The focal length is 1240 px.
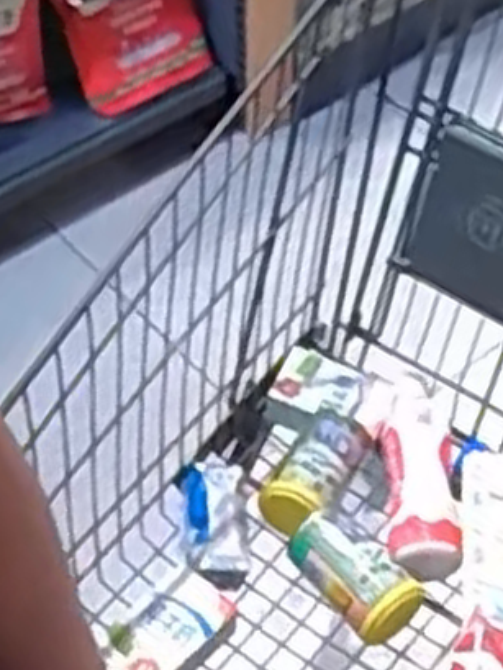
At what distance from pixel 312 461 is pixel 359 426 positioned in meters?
0.066

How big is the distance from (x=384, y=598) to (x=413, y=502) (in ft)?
0.300

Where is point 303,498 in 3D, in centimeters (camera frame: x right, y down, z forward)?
(4.6, 14.3, 108.3)

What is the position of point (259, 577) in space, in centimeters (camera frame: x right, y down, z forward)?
(0.8, 21.0, 108.1)

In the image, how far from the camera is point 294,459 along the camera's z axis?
1.100 metres

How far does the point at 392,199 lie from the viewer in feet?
3.698

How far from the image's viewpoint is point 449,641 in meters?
1.032

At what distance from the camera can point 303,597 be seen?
42.03 inches

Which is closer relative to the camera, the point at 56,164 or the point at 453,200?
the point at 453,200

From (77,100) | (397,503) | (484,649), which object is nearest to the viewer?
(484,649)

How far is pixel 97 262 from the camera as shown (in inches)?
75.29

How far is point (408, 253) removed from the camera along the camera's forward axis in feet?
3.760

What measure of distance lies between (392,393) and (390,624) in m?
0.225

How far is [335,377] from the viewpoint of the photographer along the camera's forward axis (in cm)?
116.9

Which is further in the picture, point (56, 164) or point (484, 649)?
point (56, 164)

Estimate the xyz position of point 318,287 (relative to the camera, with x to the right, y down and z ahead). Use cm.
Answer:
(6.7, -4.7, 124.0)

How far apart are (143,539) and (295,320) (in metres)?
0.265

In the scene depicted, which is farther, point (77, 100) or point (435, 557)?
point (77, 100)

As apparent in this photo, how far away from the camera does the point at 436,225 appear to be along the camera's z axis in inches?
43.85

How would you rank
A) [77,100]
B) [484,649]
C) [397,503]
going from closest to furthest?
1. [484,649]
2. [397,503]
3. [77,100]

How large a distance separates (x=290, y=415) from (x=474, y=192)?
0.892 ft

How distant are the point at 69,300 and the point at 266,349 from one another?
30.72 inches

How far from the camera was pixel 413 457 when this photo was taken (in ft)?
3.648
